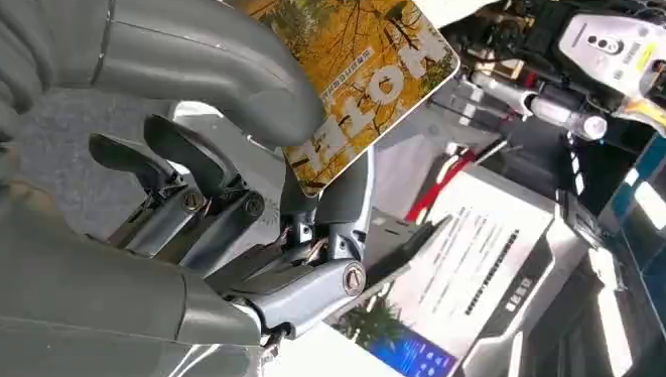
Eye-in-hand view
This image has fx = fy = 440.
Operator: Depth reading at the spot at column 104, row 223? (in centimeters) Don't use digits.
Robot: One hundred fifty-nine centimetres.
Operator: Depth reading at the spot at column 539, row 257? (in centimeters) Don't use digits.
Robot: Seven hundred centimetres.
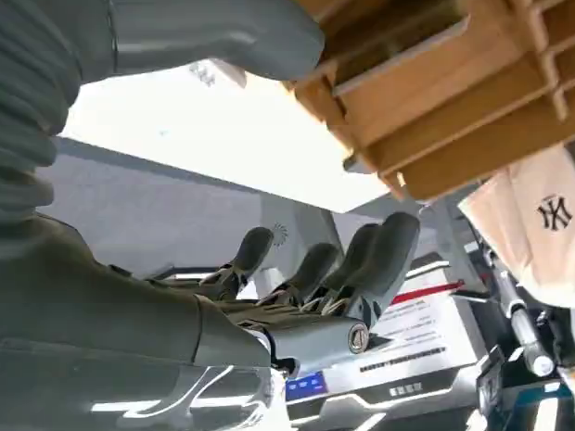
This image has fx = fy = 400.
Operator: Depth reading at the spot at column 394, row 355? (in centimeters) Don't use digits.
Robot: Seven hundred forty-two centimetres.
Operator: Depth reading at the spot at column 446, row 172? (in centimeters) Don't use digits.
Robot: Twenty-four centimetres.
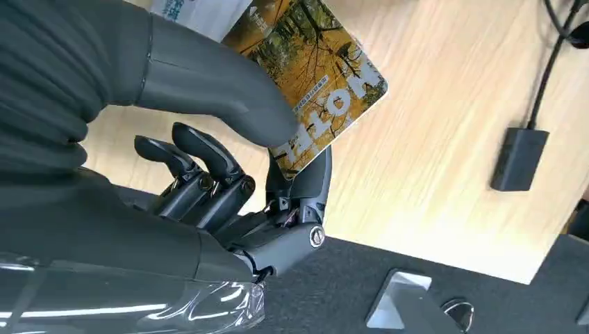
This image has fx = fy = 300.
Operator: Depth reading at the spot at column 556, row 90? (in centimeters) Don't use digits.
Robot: Thirty-three centimetres.
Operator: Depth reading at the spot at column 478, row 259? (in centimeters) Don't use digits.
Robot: Thirty-seven centimetres.
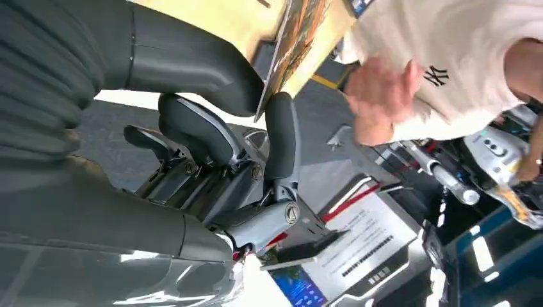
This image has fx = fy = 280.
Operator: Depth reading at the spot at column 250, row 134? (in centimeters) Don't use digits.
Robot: Two hundred seventeen centimetres.
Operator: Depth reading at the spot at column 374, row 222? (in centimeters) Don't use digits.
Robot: Seven hundred nineteen centimetres.
